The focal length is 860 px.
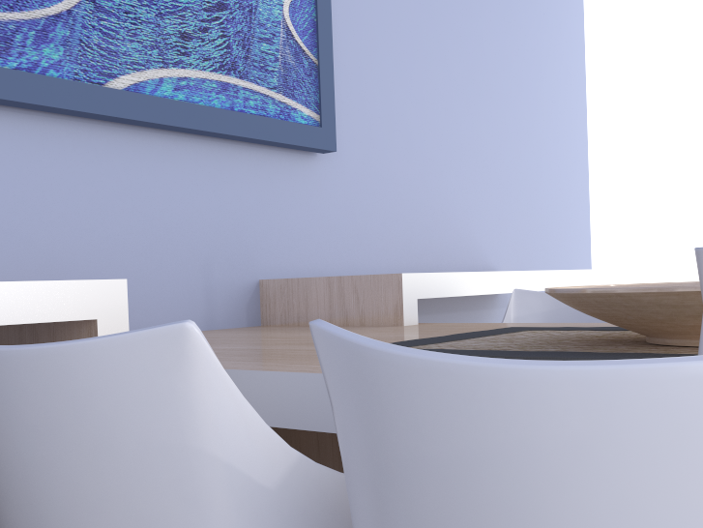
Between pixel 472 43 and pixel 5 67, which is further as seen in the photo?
pixel 472 43

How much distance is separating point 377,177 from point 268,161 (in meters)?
0.49

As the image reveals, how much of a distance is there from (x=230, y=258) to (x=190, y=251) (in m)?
0.13

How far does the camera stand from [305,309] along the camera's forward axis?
85.3 inches

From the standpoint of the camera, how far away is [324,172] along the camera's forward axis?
249 cm

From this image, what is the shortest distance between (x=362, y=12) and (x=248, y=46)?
0.62 meters

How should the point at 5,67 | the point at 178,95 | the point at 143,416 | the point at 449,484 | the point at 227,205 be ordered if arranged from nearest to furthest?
the point at 449,484 < the point at 143,416 < the point at 5,67 < the point at 178,95 < the point at 227,205

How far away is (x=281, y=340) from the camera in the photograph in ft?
5.23

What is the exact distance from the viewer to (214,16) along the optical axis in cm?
209

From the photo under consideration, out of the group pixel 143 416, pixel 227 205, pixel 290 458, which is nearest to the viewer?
pixel 143 416

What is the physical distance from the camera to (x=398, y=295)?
6.51 feet

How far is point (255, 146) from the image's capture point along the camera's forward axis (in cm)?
228

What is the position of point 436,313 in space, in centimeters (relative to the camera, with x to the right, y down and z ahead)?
(29, 17, 293)

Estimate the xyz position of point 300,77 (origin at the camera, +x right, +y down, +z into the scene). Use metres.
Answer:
(-0.14, -0.50, 2.32)

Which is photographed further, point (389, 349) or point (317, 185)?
point (317, 185)

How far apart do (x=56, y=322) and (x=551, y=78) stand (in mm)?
2809

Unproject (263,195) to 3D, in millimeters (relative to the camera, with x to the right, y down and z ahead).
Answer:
(-234, -180, 2293)

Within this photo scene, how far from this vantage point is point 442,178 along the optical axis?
2.99 meters

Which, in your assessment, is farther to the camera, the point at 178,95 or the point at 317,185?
the point at 317,185

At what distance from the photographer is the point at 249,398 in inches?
41.0

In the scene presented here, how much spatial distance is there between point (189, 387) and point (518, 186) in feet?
9.27

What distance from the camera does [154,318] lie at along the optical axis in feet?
6.53

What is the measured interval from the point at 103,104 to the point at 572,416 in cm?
156
